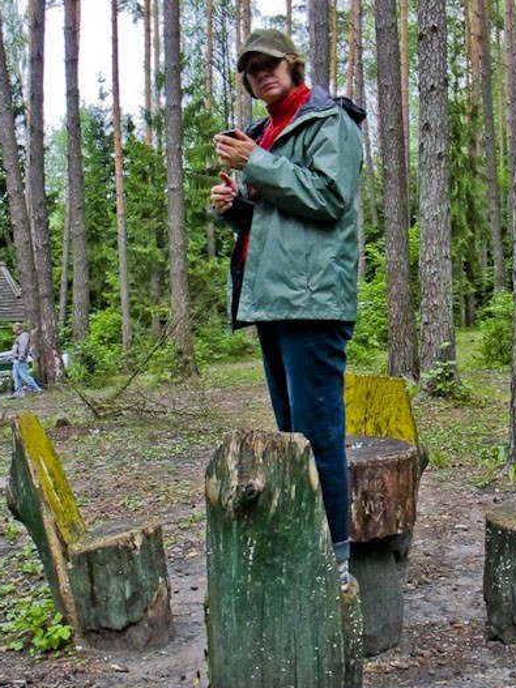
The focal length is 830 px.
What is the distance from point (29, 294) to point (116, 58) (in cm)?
1085

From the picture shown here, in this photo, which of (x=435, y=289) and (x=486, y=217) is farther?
(x=486, y=217)

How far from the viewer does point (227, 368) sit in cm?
1802

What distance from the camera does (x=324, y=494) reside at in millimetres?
2698

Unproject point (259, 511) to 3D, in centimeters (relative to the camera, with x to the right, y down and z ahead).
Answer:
(0, 48, 240)

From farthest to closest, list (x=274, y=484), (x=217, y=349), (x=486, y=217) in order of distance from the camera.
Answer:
(x=486, y=217)
(x=217, y=349)
(x=274, y=484)

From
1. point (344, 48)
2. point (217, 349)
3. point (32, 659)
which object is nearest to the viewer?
point (32, 659)

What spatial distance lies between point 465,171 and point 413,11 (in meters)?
12.3

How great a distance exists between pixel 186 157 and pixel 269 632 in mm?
21266

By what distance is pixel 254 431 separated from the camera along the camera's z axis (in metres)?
2.48

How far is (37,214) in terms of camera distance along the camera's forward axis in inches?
596

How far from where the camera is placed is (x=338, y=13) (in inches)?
1276

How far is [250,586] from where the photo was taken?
2.45m

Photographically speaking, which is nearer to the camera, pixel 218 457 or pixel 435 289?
pixel 218 457

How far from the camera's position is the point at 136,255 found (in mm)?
23244

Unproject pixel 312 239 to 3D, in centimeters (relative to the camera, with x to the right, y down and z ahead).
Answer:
(17, -33, 258)

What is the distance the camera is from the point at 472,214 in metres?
23.2

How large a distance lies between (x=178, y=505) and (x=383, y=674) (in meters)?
3.05

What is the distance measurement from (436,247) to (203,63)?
28.6 meters

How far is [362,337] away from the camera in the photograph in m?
17.3

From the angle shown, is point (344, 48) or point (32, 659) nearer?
point (32, 659)

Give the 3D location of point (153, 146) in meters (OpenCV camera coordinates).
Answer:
(-3.27, -6.18, 25.93)

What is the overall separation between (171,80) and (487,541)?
12.7 meters
